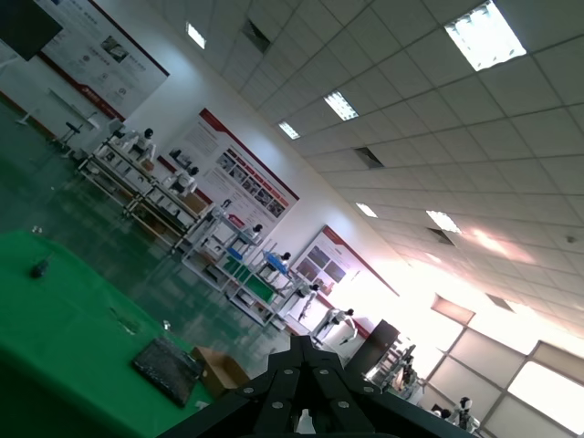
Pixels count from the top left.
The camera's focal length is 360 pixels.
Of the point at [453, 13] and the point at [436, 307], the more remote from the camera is the point at [436, 307].
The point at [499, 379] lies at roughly 7.33 metres from the camera.
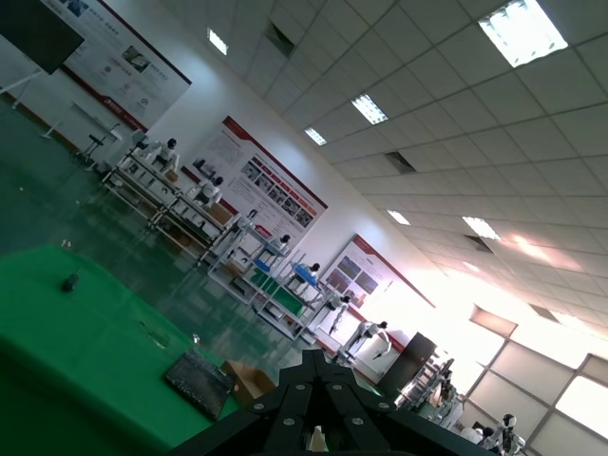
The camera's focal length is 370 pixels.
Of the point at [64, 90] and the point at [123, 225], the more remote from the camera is the point at [64, 90].
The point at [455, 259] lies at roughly 8.21 metres from the camera.
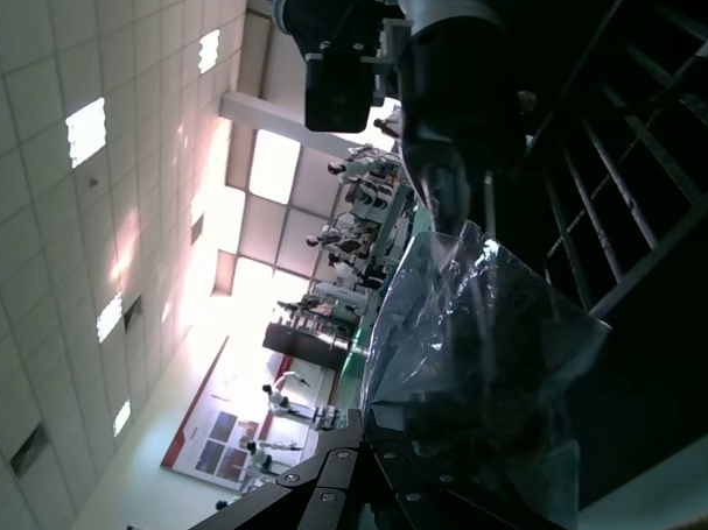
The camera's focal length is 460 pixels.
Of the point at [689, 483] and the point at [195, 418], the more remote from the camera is the point at [195, 418].
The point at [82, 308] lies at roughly 5.22 metres from the camera.
